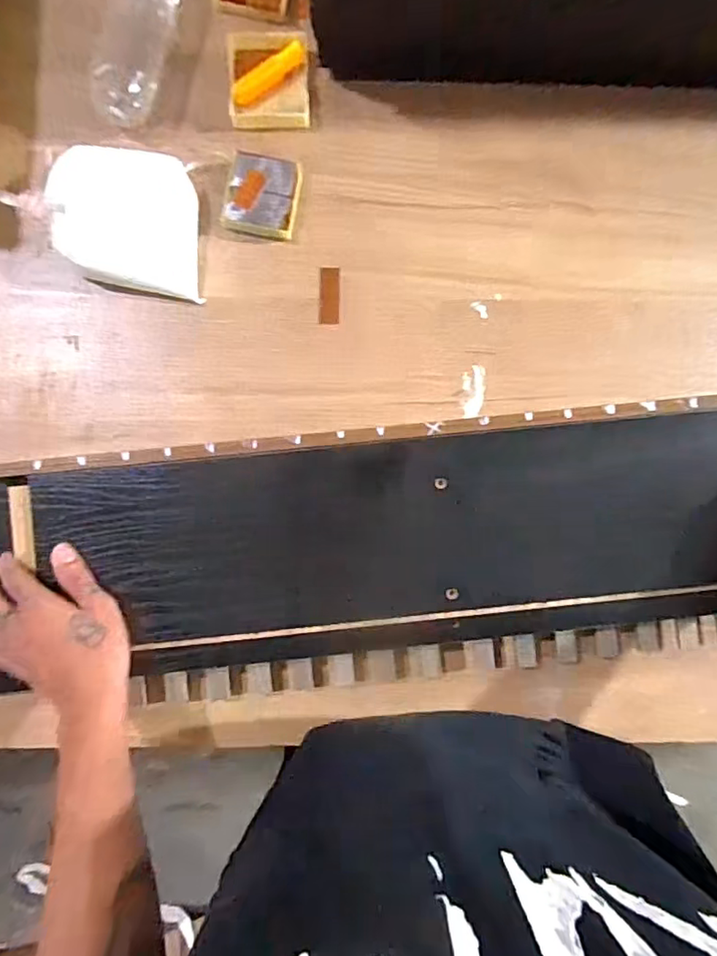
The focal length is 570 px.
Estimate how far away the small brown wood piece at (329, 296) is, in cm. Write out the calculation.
Endpoints: (330, 267), (329, 326)
Physical span ≈ 5.4 cm
Span in pixels = √((330 - 329)² + (326 - 267)²) = 59 px
Distance from the camera = focal length · physical span / span in pixels = 570 · 5.4 / 59 = 52.2 cm
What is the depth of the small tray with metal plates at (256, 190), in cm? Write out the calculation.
Endpoints: (270, 156), (254, 236)
Physical span ≈ 7.4 cm
Span in pixels = √((270 - 254)² + (236 - 156)²) = 82 px
Distance from the camera = focal length · physical span / span in pixels = 570 · 7.4 / 82 = 51.4 cm
